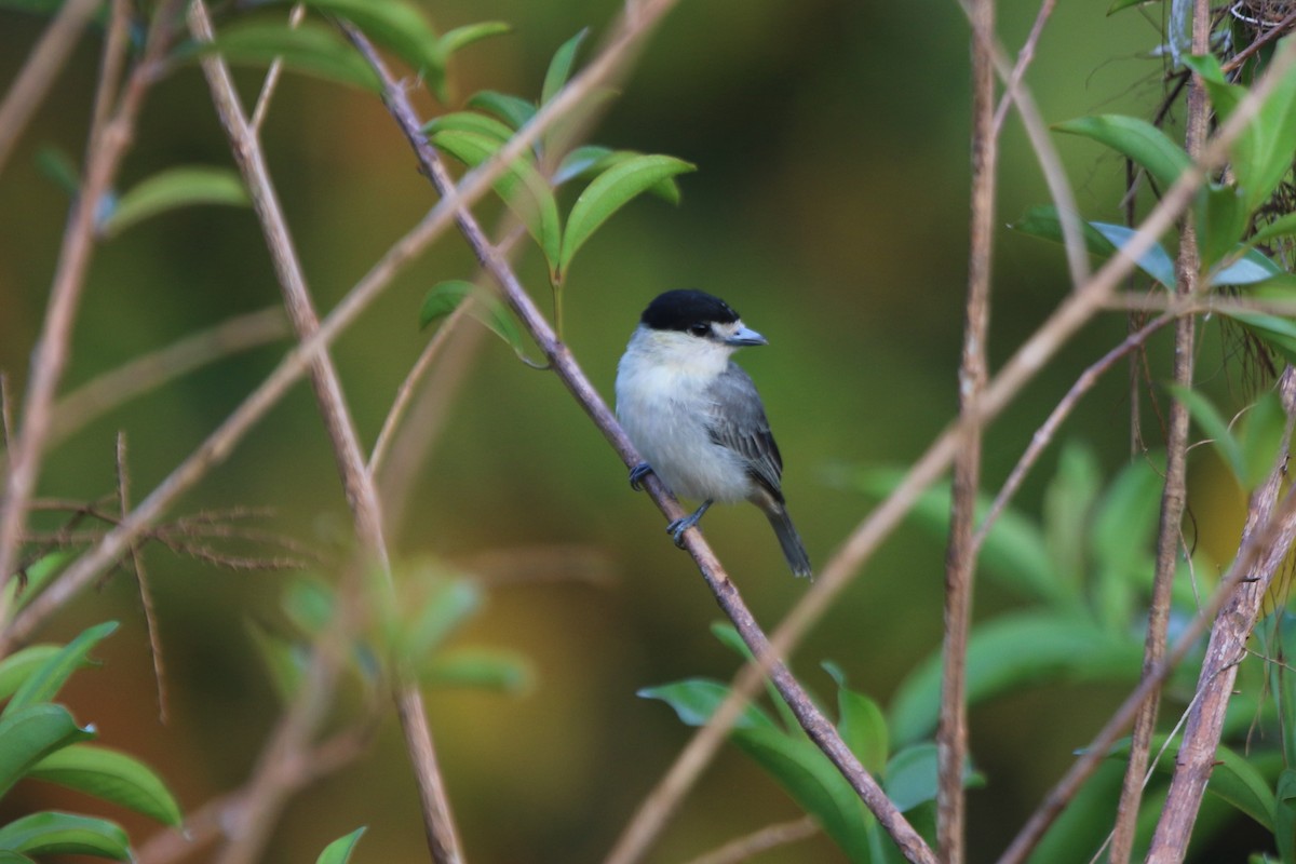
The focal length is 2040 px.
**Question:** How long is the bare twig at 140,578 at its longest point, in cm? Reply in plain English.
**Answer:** The object referred to as the bare twig at 140,578 is roughly 10.9 cm long.

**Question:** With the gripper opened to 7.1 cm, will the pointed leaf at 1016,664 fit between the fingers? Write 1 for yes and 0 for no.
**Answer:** 1

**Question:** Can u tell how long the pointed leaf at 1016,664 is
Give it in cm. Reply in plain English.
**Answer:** The real-world length of the pointed leaf at 1016,664 comes to approximately 12.7 cm.

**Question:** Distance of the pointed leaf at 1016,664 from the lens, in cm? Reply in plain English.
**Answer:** The pointed leaf at 1016,664 appears at a camera distance of 101.8 cm.

